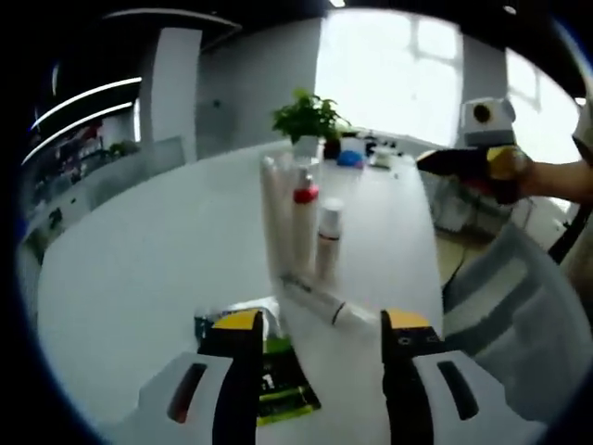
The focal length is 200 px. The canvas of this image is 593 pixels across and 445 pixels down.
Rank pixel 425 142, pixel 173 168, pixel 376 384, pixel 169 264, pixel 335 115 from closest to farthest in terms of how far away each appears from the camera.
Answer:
pixel 376 384 < pixel 169 264 < pixel 335 115 < pixel 173 168 < pixel 425 142

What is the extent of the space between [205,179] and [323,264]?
633 mm

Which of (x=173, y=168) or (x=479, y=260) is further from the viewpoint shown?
(x=173, y=168)

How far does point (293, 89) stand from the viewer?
79.07 inches

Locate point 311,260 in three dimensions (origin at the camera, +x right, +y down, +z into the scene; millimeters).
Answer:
(-6, 49, 292)

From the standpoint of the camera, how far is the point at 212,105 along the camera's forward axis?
237.3cm

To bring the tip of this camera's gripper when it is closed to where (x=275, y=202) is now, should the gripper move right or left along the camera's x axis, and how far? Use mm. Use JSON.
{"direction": "left", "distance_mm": 36}

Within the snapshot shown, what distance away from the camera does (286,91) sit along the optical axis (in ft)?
6.705

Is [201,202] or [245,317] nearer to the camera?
[245,317]

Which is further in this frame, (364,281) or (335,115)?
(335,115)

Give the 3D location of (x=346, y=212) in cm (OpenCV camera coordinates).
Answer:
(7.8, -3.8, 48.5)

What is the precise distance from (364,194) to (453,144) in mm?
1929

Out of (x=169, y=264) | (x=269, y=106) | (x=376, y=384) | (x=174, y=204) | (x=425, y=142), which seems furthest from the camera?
(x=269, y=106)

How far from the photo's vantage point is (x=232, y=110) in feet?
7.739

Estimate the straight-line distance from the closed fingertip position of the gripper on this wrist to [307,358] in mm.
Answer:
110

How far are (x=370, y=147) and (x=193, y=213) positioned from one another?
105.6 centimetres

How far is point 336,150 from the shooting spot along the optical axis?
0.976 metres

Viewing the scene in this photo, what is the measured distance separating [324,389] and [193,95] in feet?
9.946

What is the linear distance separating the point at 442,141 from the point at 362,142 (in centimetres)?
160.6

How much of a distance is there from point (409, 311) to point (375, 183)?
0.568 metres

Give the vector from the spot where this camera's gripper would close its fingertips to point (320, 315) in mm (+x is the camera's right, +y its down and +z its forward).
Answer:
(8, 59, 104)

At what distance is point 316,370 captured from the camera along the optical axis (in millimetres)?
171

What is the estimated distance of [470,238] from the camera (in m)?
1.754

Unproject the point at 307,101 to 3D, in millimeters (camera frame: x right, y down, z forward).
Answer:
(-43, -644, 856)

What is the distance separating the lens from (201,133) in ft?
8.823

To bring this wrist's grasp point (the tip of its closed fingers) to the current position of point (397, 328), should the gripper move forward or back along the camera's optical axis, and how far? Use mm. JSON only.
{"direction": "back", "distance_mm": 42}

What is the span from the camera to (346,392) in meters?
0.148
